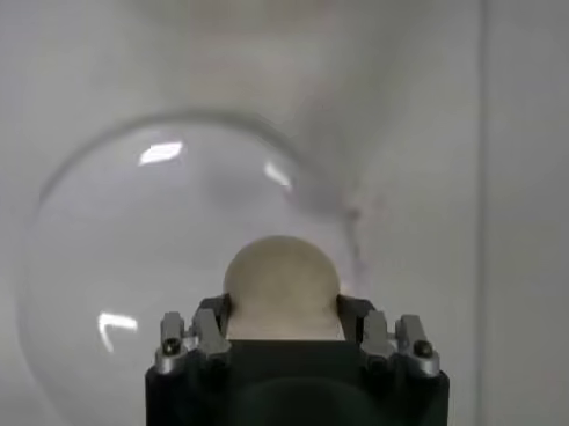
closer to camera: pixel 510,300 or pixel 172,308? pixel 172,308
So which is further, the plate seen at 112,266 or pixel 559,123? pixel 559,123
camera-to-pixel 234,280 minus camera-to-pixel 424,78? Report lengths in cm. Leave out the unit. -19.8
